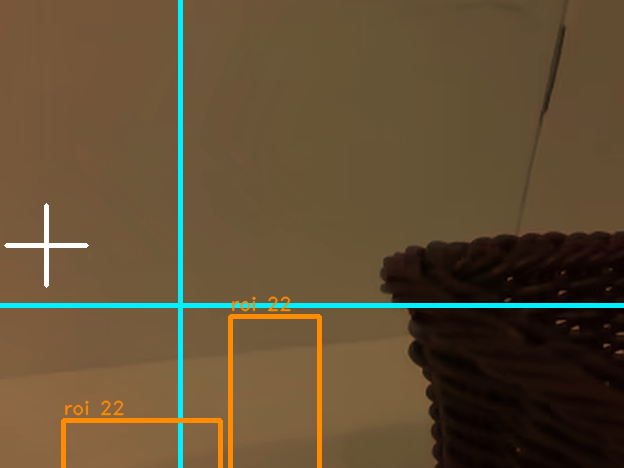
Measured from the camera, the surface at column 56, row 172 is 531 millimetres away.
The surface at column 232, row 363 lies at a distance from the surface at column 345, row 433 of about 82 millimetres.
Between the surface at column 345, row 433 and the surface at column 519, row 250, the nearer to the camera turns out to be the surface at column 519, row 250.
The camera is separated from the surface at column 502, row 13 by 588 millimetres.
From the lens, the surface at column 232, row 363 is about 613 millimetres away.
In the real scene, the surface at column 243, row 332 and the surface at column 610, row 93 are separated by 246 millimetres, point to point.
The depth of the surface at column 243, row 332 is 614 millimetres.
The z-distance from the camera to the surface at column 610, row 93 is 639 millimetres.
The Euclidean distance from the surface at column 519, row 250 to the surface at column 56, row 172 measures 230 millimetres.
